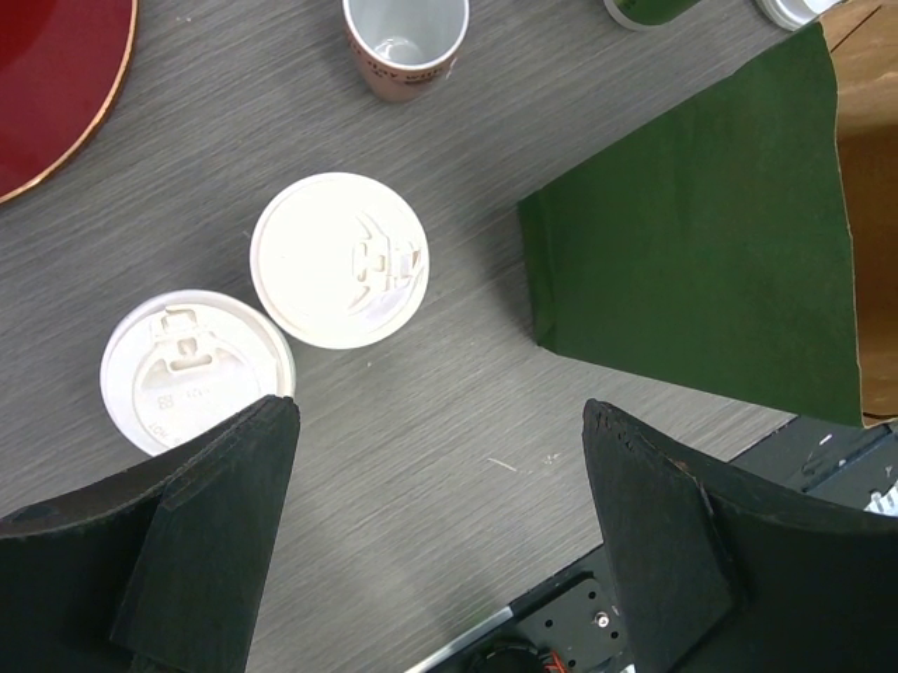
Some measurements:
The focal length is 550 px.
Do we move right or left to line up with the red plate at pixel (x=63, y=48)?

left

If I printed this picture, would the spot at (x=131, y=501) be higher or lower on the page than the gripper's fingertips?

lower

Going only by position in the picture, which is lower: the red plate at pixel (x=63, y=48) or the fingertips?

the fingertips

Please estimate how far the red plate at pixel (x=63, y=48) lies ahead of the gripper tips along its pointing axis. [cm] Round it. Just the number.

28

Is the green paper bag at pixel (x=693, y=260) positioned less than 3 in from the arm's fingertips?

no

